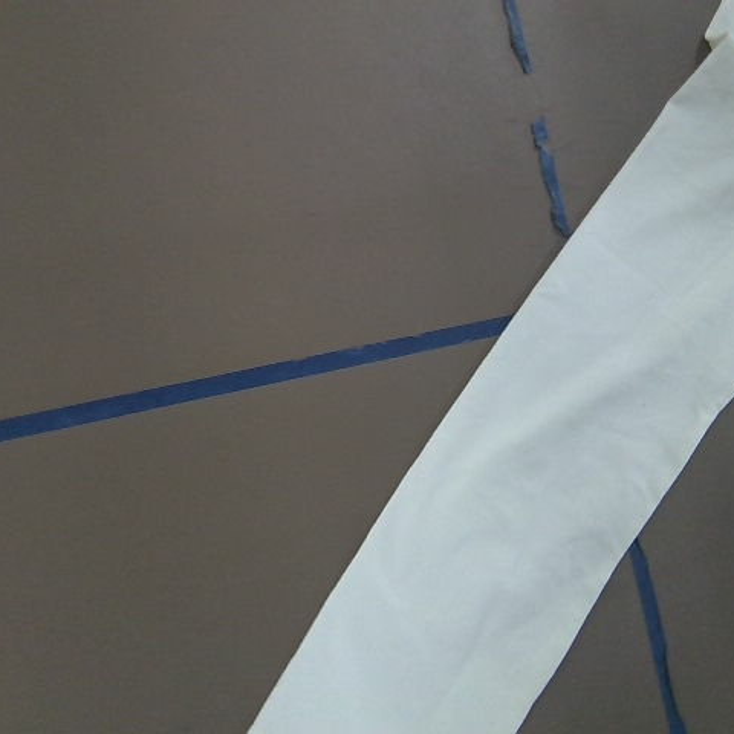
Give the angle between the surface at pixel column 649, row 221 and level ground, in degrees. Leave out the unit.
1
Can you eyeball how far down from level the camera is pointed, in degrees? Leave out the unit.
75
